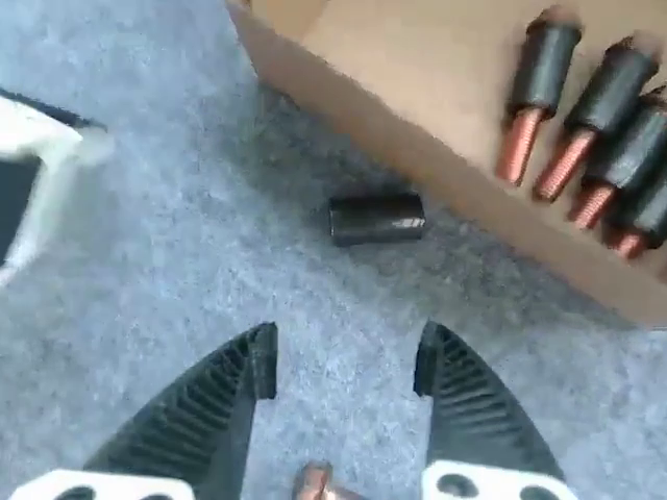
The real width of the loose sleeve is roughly 0.8 inches.
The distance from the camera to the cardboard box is 6.5 inches.
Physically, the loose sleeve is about 1.5 inches in length.
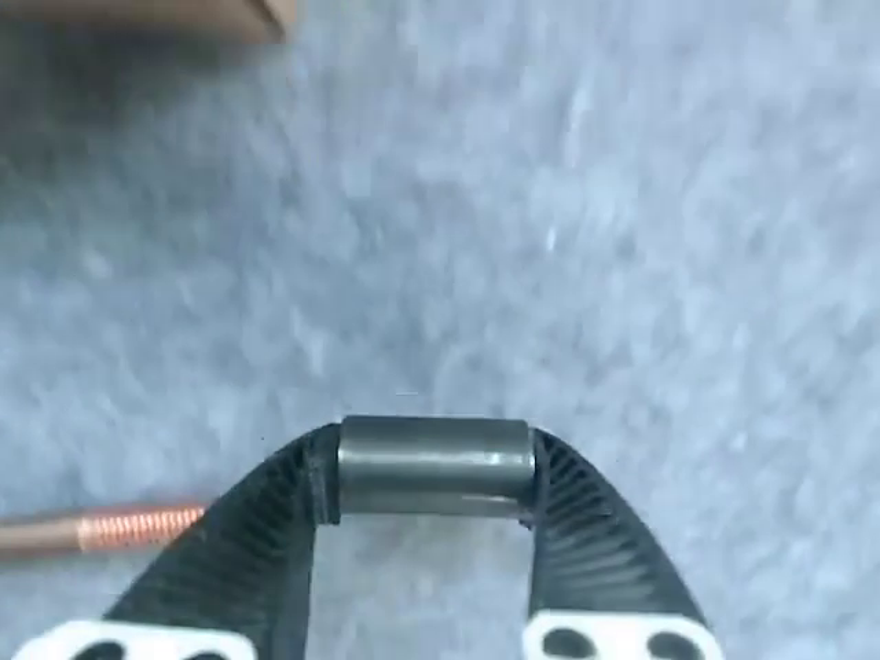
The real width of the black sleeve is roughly 0.7 inches.
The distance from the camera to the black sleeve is 4.3 inches.
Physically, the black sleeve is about 1.4 inches in length.
